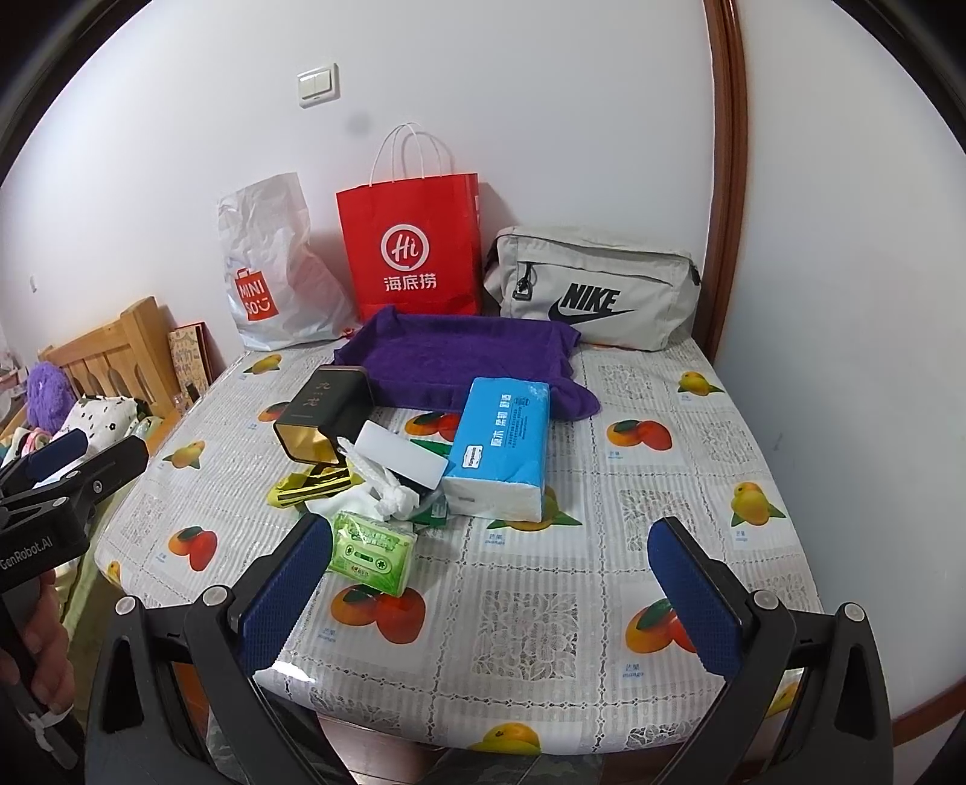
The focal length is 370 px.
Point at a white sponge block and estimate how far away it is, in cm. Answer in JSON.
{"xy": [380, 445], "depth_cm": 30.6}
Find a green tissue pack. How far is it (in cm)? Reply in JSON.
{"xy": [370, 552], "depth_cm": 27.0}
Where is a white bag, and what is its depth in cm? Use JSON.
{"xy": [287, 298], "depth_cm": 55.0}
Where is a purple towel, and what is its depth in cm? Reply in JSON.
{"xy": [421, 361], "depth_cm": 56.7}
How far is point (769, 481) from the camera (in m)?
0.35
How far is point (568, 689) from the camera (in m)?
0.21
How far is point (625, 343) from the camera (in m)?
0.58
